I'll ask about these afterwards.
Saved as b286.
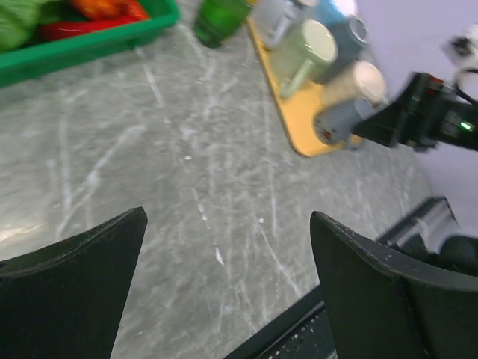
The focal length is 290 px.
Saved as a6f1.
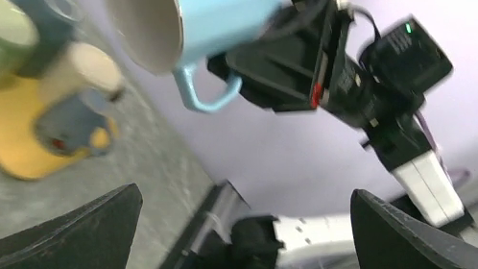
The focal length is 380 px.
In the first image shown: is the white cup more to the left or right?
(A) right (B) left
(A)
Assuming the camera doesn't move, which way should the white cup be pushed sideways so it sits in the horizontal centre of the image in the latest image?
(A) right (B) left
(A)
